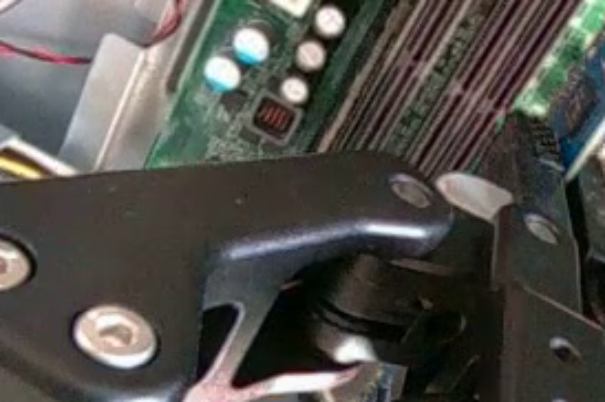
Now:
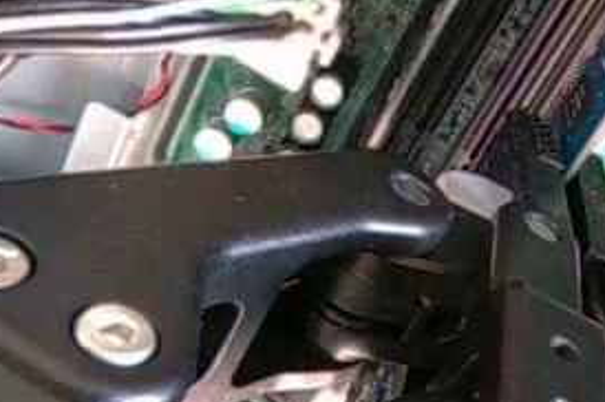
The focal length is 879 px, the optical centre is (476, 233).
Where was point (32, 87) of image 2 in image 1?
[52, 20]
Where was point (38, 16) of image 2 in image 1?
out of view
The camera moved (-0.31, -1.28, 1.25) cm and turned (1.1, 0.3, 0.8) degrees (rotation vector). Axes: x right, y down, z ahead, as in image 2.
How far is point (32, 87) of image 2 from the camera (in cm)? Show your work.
Match in image 1: (52, 20)
Lens distortion: small
With the camera's turn undone = (52, 20) rotated by (-1.1, -0.3, -0.8) degrees = (45, 43)
Disparity in y = 43 - 87 = -44 px
Pixels from centre = 43 - 233 = -190 px
Depth = (focal length × move down - pixels from centre × move ahead) / disparity = (879 × (-1.28) - (-190) × 1.25) / (-44) = (-1125.12 - (-237.5)) / (-44) = -887.62 / (-44) = 20.2 cm
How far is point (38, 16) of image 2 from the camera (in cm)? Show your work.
Match in image 1: out of view, so can't triangulate
Depth by eye ≈ 12.4 cm
